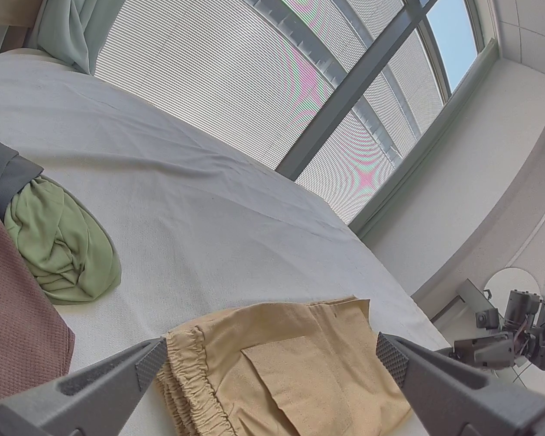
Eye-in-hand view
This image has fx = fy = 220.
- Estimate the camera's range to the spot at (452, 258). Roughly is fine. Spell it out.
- Sixty-four inches
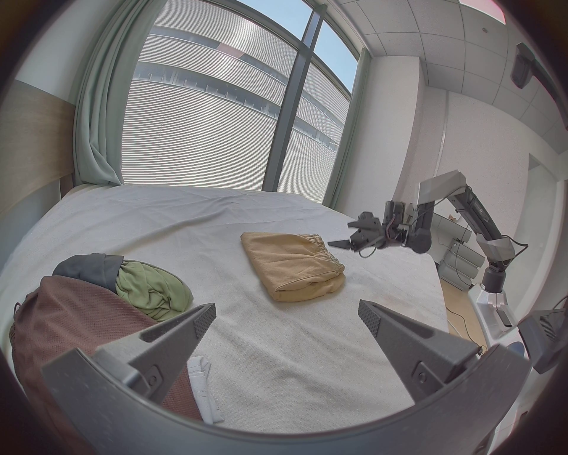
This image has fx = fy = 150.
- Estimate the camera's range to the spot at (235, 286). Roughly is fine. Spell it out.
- Eleven inches
